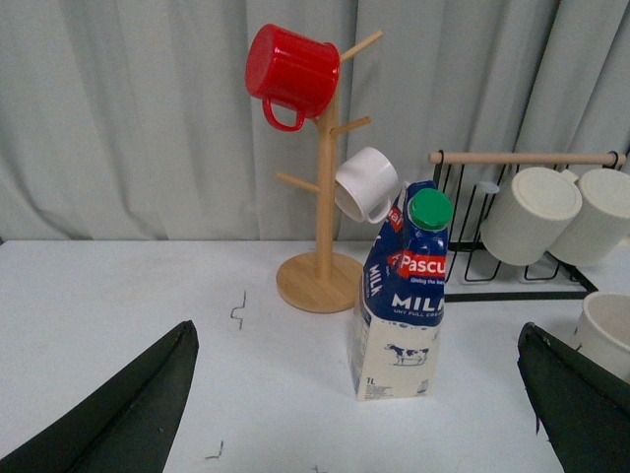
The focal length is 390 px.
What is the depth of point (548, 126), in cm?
52.8
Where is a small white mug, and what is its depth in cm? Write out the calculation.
Pixel: (533, 211)
Edges: (494, 255), (563, 173)
Span in pixels = √((563 - 494)² + (255 - 173)²) = 107 px
Real span ≈ 11.9 cm
Depth = focal length · real span / span in pixels = 390 · 11.9 / 107 = 43.4 cm
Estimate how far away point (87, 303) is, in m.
0.497
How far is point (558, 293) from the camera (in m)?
0.522
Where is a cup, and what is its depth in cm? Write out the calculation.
Pixel: (366, 179)
Edges: (354, 220), (376, 149)
Span in pixels = √((376 - 354)² + (220 - 149)²) = 74 px
Real span ≈ 9.1 cm
Depth = focal length · real span / span in pixels = 390 · 9.1 / 74 = 48.0 cm
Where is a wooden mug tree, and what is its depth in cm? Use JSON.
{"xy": [318, 281], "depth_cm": 52.1}
